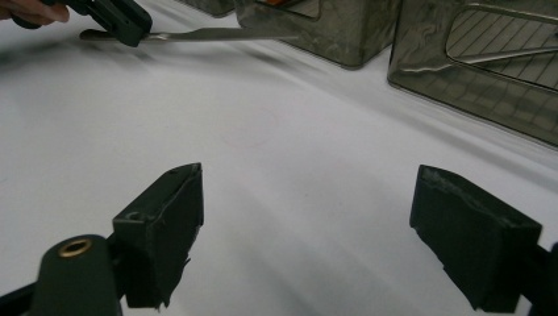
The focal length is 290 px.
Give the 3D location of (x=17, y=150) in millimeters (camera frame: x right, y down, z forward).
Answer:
(-188, -5, 205)

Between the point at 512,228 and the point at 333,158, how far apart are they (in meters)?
0.107

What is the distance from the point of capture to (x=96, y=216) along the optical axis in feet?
0.518

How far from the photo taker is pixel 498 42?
223mm

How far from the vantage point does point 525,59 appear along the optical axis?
20.4 cm

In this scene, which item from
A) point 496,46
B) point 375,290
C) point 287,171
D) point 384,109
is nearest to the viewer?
point 375,290

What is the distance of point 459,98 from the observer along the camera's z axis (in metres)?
0.175

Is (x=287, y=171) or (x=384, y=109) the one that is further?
(x=384, y=109)

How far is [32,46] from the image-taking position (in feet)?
1.050

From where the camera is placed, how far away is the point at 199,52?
268 mm

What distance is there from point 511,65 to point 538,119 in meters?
0.071

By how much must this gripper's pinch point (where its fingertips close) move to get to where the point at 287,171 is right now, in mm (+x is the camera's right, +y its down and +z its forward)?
(-4, 1, 51)

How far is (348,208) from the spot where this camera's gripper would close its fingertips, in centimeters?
4.4

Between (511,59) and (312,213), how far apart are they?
0.628 feet

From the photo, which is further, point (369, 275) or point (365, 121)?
point (365, 121)

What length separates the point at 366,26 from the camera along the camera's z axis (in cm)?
19.9

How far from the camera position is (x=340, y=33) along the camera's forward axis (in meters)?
0.207

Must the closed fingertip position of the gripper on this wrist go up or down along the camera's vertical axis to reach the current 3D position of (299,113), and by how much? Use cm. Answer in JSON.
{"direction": "up", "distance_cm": 3.6}

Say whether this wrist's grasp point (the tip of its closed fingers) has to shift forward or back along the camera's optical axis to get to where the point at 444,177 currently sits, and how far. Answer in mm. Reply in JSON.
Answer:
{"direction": "back", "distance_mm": 30}

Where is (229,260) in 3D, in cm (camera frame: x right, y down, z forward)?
(-2.3, 4.7, 13.2)

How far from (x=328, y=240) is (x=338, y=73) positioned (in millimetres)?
136

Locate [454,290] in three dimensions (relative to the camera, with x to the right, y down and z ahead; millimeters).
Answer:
(70, 53, 113)

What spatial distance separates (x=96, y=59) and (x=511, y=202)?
0.347 metres

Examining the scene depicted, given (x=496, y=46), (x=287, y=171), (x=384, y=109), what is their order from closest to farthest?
(x=287, y=171)
(x=384, y=109)
(x=496, y=46)

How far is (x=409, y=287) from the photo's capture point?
0.116 meters

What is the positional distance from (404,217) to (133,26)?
25.6 cm
